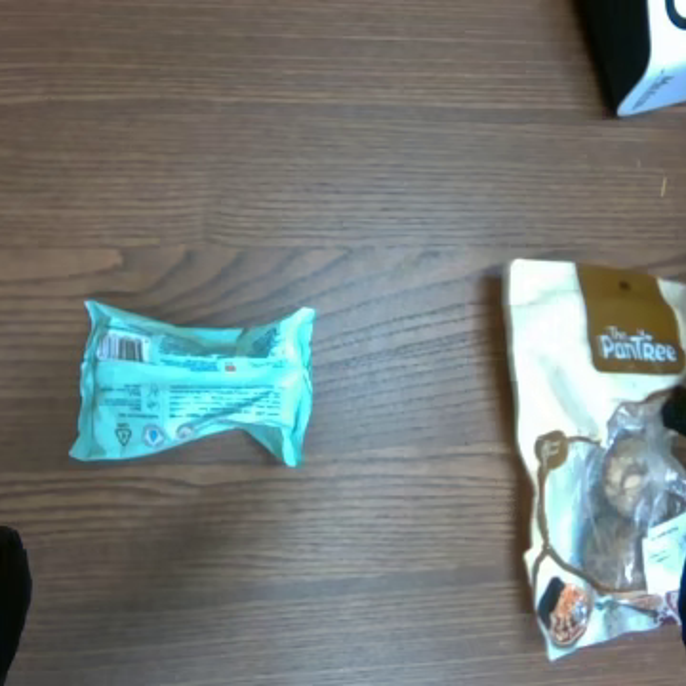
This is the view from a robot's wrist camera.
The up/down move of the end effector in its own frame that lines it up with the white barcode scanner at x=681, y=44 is 72 mm up.
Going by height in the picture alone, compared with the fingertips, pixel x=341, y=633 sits lower.
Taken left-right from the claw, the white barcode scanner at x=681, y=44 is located 189 mm to the right.
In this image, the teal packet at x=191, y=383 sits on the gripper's left.
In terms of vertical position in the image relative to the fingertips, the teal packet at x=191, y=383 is further up.
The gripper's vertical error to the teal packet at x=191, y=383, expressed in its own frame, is 87 mm down.
